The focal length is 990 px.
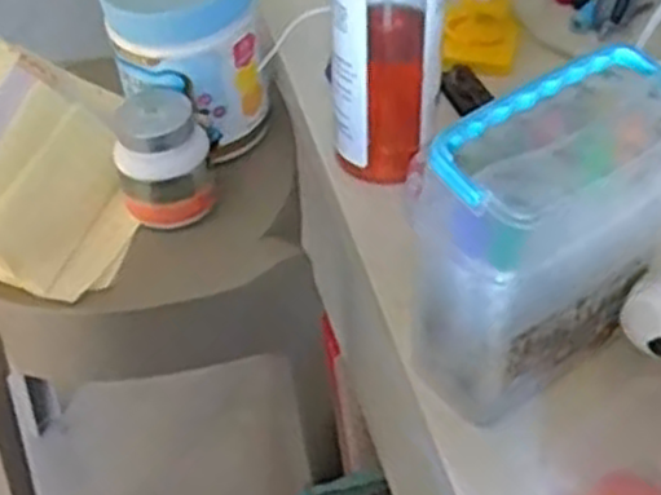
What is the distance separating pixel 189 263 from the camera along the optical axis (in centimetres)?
60.4

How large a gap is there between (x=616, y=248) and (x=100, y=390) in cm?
76.3

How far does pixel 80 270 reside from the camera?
23.71 inches

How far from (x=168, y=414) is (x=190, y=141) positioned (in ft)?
1.916

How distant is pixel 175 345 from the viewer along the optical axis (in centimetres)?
60.6

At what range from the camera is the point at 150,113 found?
59.3 centimetres

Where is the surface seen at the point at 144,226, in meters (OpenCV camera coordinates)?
(-0.119, -0.013, 0.632)

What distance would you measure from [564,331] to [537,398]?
39 millimetres

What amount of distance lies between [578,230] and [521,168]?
0.036m

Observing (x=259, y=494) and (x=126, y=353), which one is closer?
(x=126, y=353)

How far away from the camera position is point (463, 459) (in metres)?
0.441

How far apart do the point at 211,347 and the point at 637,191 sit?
311 millimetres

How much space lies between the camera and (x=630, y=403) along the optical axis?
0.434 m

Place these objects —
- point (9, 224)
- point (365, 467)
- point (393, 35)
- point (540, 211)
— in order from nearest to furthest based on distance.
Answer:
point (540, 211) < point (393, 35) < point (9, 224) < point (365, 467)

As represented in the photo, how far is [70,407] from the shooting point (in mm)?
1052

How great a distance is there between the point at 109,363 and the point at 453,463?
0.253 meters

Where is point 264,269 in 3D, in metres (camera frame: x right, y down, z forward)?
(-0.040, 0.013, 0.595)

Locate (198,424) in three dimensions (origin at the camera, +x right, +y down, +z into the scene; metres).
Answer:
(-0.148, 0.198, 1.125)

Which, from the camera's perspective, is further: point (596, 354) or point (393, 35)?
point (393, 35)

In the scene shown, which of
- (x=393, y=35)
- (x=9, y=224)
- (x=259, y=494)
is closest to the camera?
(x=393, y=35)

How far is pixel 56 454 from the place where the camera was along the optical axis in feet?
3.514

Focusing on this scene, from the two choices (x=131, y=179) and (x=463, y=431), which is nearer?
(x=463, y=431)

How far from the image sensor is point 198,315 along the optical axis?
59.0 cm
